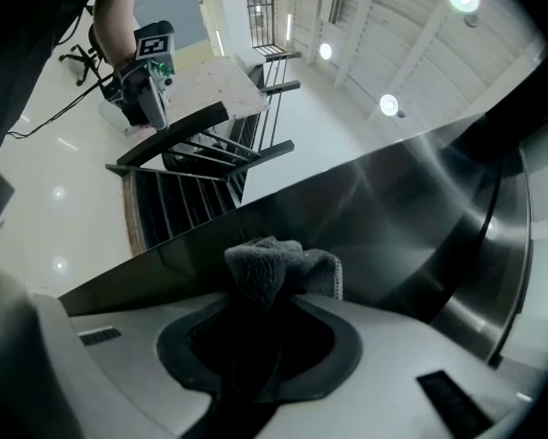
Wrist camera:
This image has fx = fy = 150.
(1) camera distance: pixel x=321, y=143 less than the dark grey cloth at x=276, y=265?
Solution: nope
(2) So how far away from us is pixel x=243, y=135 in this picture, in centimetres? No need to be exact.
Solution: 258 cm
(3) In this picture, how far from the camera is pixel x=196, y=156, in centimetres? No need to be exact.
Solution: 159 cm
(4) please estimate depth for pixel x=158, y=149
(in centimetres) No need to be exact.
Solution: 114 cm
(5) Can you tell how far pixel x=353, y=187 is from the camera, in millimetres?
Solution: 141 mm
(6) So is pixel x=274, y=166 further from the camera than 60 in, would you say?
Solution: yep
